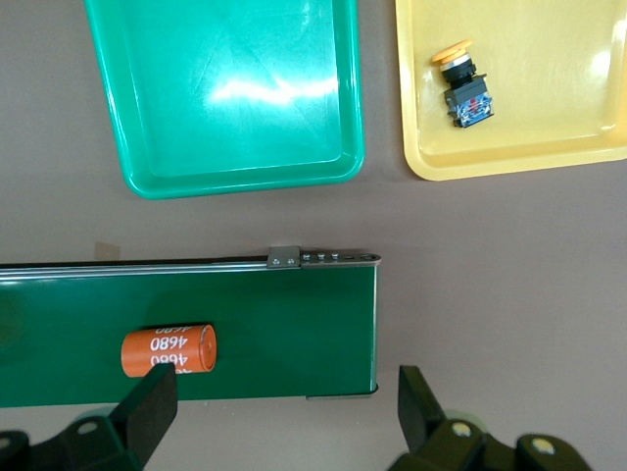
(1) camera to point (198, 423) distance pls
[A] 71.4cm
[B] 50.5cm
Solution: [B]
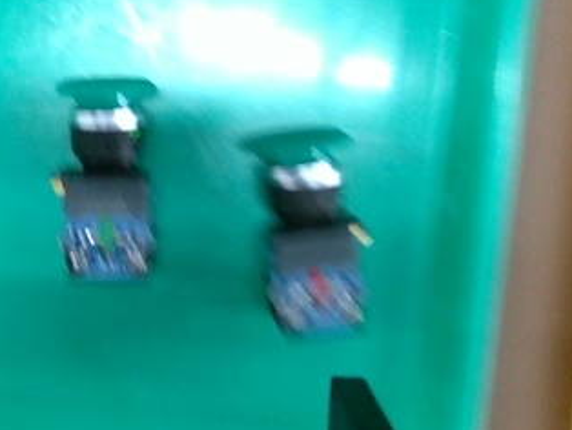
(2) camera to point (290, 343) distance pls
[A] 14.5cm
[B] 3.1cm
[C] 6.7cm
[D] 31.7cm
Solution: [D]
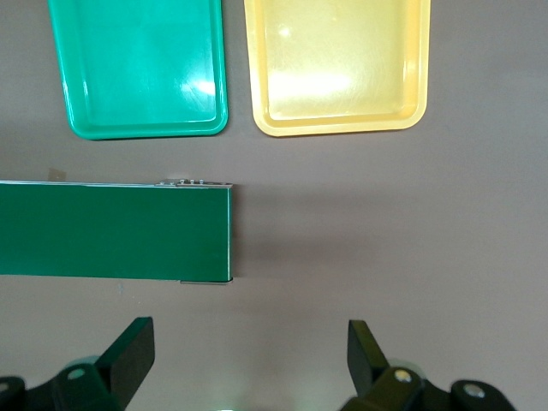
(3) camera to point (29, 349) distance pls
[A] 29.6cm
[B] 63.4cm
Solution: [B]
